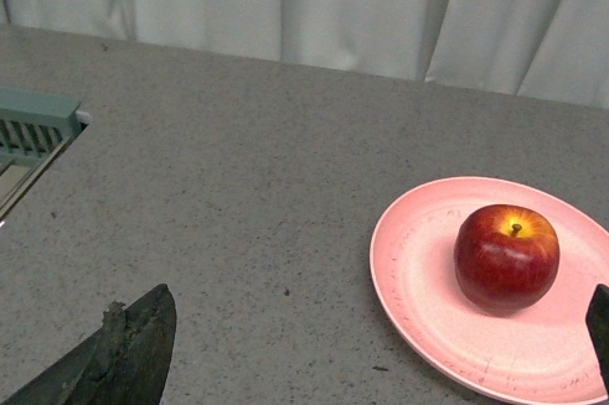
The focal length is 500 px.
Input: After mirroring the image left-to-right, on which side of the gripper, right or left, would the apple sit?
[1] left [2] right
Output: 1
Input: Turn this photo upside down. Is the apple then to the right or left of the gripper?
[1] left [2] right
Output: 1
Input: Say the plate at [531, 358] is blown leftward. Does it drift toward the middle or the edge of the image?
[1] the edge [2] the middle
Output: 2
